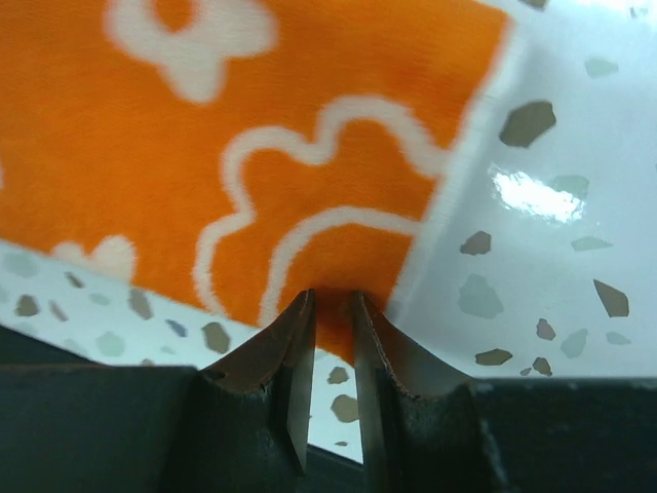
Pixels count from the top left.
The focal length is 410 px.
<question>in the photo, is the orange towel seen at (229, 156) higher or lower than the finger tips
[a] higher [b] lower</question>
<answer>[a] higher</answer>
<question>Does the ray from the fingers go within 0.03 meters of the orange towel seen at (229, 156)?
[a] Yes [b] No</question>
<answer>[b] No</answer>
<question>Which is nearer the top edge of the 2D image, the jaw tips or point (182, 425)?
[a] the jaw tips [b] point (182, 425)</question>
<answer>[a] the jaw tips</answer>
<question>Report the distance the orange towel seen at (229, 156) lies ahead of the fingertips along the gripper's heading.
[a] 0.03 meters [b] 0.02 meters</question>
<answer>[a] 0.03 meters</answer>
